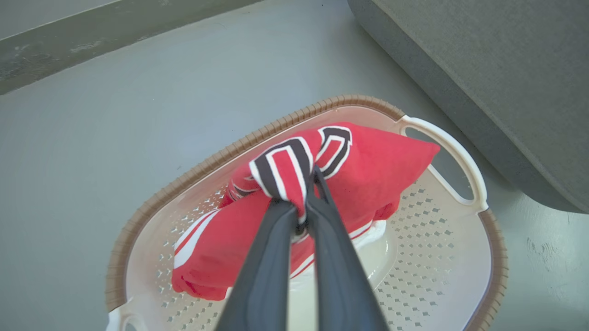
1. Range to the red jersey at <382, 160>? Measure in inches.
The depth of the red jersey at <382, 160> is 4.1 in.
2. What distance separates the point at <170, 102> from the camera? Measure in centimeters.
Along the camera's viewing axis, the point at <170, 102> is 33.8 cm out.
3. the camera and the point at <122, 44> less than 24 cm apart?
no
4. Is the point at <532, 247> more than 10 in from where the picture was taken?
yes
